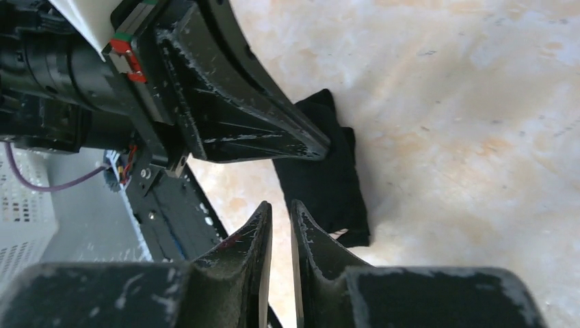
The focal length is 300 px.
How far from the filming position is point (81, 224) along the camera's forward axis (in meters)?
0.505

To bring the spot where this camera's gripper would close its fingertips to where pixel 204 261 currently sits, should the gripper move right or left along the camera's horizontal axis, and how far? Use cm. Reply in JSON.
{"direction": "left", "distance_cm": 1.8}

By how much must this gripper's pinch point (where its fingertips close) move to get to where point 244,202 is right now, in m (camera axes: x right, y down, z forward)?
(-0.040, 0.015, 0.137)

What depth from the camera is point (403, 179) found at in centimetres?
19.8

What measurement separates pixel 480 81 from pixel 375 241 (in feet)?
0.396

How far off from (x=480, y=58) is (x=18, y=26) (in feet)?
0.817

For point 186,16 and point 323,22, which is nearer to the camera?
point 186,16

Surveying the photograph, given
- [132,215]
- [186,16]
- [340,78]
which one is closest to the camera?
[186,16]

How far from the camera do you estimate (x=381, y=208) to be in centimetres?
20.5

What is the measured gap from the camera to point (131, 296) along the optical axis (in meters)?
0.031

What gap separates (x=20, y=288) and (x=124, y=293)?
12 millimetres

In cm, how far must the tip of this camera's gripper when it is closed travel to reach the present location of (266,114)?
5.1

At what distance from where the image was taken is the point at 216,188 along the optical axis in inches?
12.26

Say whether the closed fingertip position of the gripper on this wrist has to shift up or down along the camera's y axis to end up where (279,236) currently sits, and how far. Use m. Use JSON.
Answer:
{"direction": "down", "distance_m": 0.041}

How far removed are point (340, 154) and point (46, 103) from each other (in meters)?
0.303

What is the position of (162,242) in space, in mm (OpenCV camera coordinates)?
(-153, 91, 352)

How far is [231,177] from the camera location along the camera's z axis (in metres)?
0.299

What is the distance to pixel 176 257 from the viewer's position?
13.16 inches

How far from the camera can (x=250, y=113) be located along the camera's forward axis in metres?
0.158

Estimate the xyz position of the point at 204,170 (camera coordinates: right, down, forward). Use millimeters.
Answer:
(-94, 5, 324)

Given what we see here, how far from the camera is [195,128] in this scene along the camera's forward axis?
0.540 feet

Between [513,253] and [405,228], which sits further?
[405,228]

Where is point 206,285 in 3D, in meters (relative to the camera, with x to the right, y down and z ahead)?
(-0.012, 0.017, 0.041)

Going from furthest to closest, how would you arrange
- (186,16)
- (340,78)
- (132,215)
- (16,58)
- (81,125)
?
(132,215) > (81,125) > (340,78) > (16,58) > (186,16)

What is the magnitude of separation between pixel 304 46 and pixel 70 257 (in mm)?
554

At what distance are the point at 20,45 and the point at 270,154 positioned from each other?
0.144 meters
